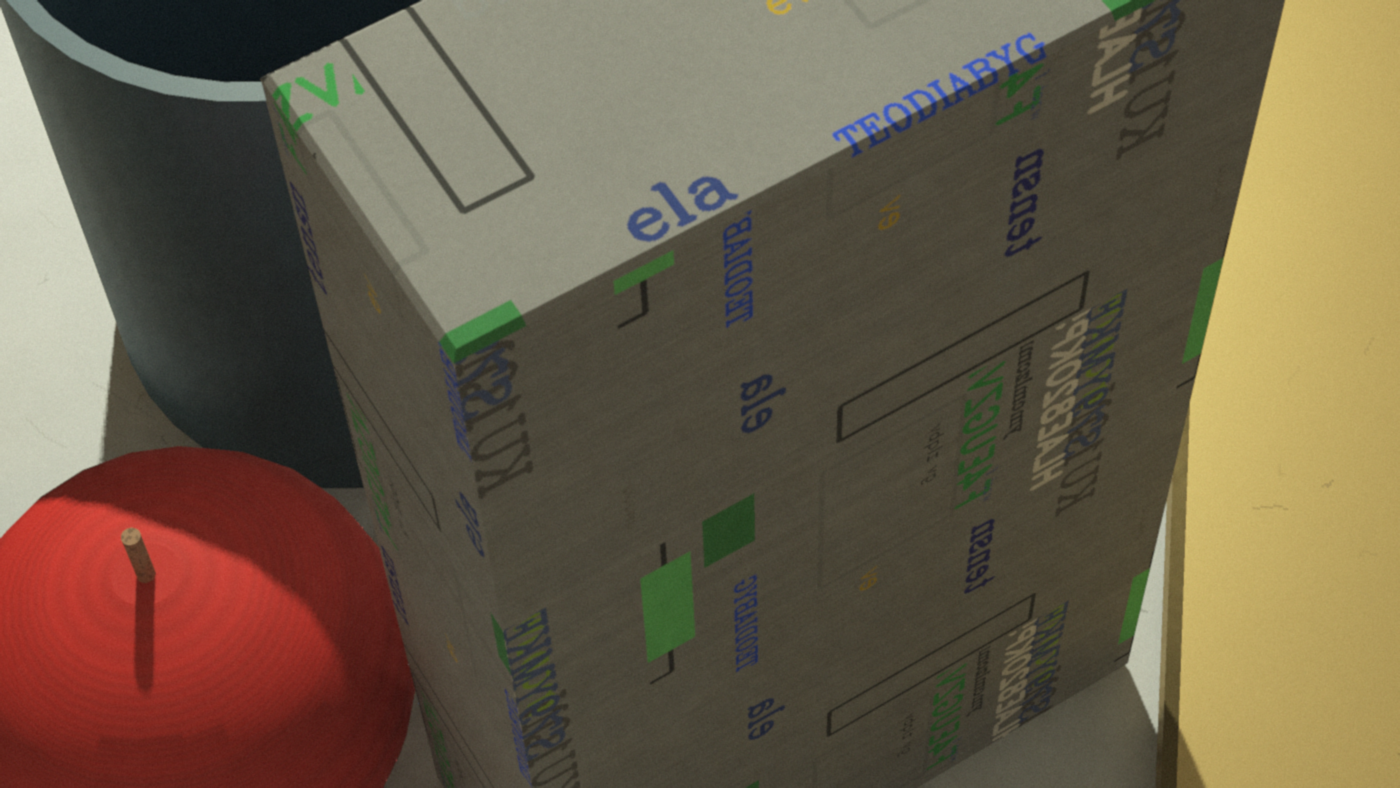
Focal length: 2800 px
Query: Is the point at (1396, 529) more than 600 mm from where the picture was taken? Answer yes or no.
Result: no
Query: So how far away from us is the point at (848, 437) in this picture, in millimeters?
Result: 307 mm
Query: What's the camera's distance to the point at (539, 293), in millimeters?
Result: 254 mm
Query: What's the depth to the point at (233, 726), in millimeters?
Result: 358 mm
